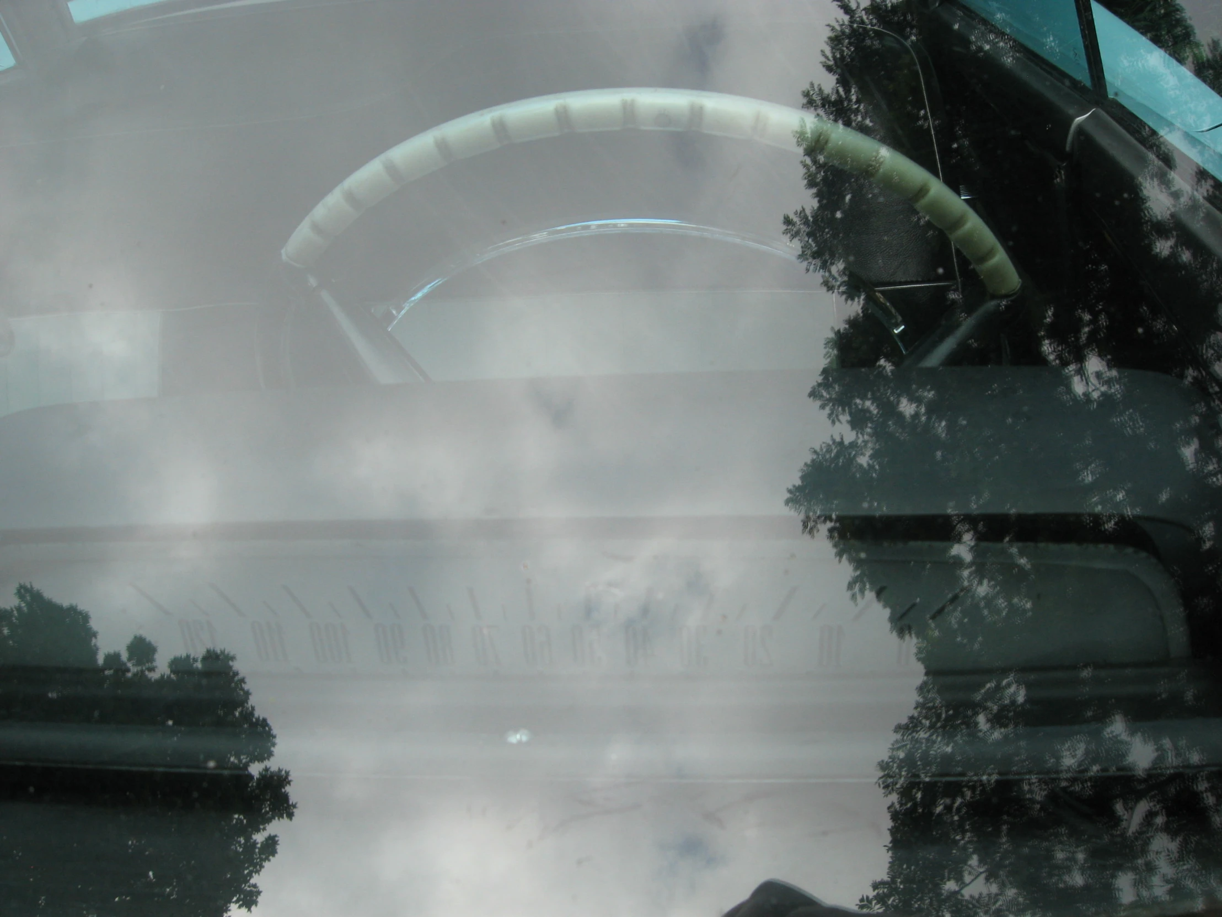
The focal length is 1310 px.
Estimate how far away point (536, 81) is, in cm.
72.4
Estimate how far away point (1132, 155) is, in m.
0.690
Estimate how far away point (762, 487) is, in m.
0.622
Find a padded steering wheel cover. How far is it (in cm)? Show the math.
Location: (654, 120)
Opposite edges: (342, 181), (990, 230)
Size in pixels = sqrt((990 - 342)^2 + (230 - 181)^2) = 650 px
Actual size ≈ 35.5 cm
Depth = focal length * actual size / size in pixels = 1310 * 35.5 / 650 = 71.5 cm
